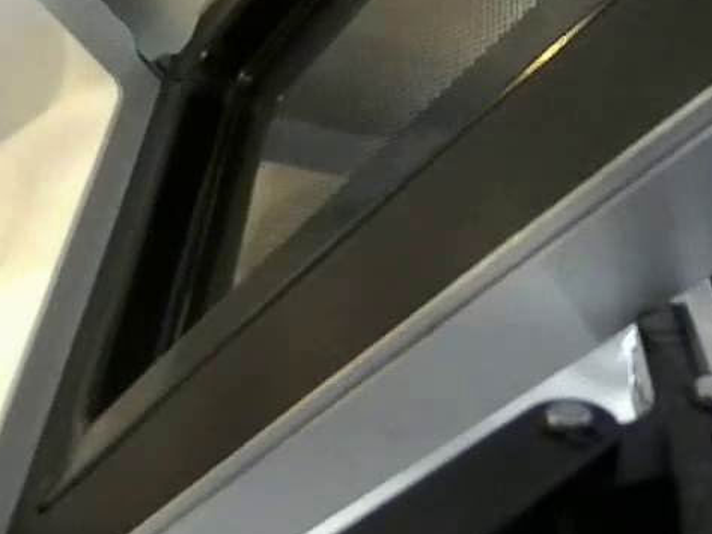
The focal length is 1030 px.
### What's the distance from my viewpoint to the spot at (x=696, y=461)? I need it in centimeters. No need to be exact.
10 centimeters.

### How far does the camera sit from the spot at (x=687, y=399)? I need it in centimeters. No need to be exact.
12 centimeters.

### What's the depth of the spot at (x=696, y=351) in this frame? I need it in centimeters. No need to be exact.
14 centimeters.

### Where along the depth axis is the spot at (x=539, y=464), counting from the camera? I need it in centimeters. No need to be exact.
11 centimeters.

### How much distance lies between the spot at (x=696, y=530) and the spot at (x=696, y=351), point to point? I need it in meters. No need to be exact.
0.05 meters.

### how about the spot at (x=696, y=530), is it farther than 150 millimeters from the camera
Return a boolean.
False

